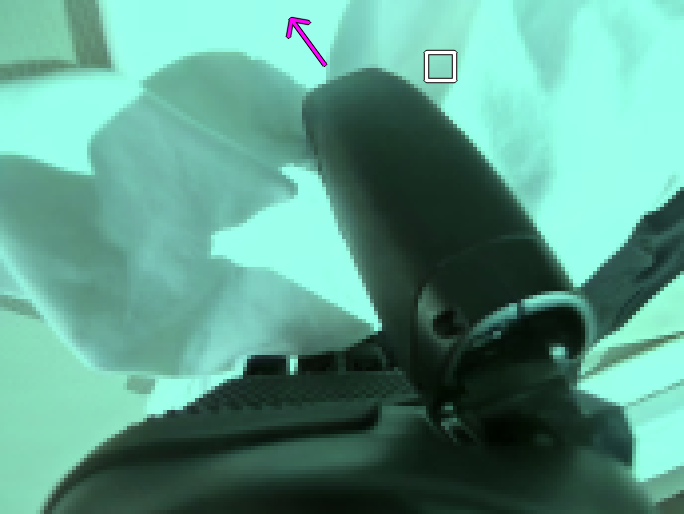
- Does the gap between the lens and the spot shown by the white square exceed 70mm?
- yep
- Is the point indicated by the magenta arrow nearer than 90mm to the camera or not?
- nope
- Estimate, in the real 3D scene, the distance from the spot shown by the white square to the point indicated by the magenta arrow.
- 56mm
